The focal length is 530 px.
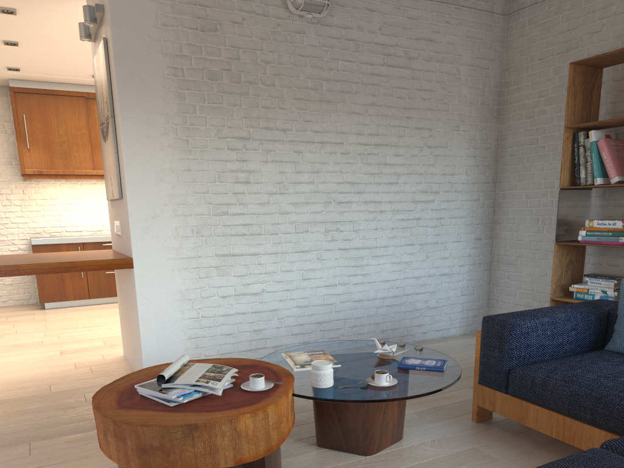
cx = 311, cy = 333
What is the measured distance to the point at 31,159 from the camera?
667cm

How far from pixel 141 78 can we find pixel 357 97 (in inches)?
64.2

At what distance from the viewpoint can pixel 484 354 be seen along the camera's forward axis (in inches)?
114

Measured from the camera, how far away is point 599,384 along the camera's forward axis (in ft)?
7.98

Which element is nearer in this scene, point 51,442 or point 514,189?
point 51,442

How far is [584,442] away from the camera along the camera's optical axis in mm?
2431

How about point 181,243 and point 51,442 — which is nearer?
point 51,442

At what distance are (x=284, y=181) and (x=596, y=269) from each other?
2.54m

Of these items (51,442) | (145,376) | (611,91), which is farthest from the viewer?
(611,91)

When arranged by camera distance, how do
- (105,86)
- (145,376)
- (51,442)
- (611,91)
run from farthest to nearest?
(611,91) > (105,86) > (51,442) > (145,376)

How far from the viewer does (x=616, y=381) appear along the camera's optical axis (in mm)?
2433

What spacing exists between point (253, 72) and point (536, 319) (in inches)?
100

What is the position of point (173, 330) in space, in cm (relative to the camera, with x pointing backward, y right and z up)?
(-382, -100, 2)

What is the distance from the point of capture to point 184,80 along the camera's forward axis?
3529 mm

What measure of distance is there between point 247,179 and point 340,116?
0.92 metres

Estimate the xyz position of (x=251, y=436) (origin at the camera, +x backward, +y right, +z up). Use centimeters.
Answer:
(-209, -24, -41)

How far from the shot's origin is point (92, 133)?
6959 mm

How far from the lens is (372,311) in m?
4.59

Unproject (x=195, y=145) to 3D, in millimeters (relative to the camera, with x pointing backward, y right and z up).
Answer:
(-3641, -800, 1286)

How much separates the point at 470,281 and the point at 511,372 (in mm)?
2435

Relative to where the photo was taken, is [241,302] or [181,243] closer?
[181,243]

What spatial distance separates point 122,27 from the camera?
330cm

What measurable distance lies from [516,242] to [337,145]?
1.93m
